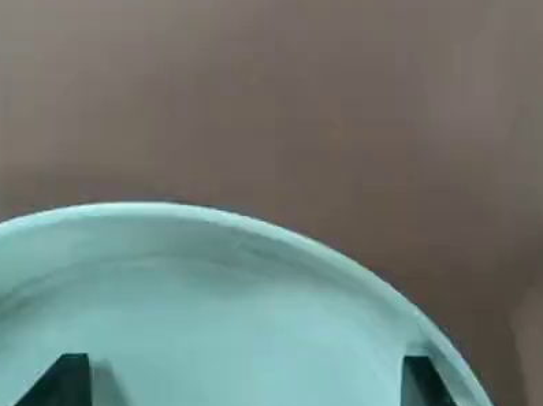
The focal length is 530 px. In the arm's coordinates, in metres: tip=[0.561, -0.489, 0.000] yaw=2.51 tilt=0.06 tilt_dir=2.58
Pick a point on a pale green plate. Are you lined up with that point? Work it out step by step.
Pale green plate: at (245, 347)
Spot straight below the gripper: (249, 362)
Gap right in the image: about -0.001 m
Gap up in the image: about 0.007 m
Image right, in the arm's axes = (cos(yaw), sin(yaw)) = (cos(2.51), sin(2.51)) = (-0.807, 0.590)
Image up, in the arm's axes = (-sin(yaw), cos(yaw)) = (-0.590, -0.807)
Move = gap right * image right + gap up * image up = -0.001 * (-0.807, 0.590) + 0.007 * (-0.590, -0.807) = (-0.003, -0.006) m
Goal = tip + move = (0.561, -0.489) + (-0.003, -0.006) = (0.558, -0.495) m
Length of the move = sqrt((-0.003)^2 + (-0.006)^2) = 0.007 m
Lined up (within 0.02 m)? 0.007 < 0.02, so yes
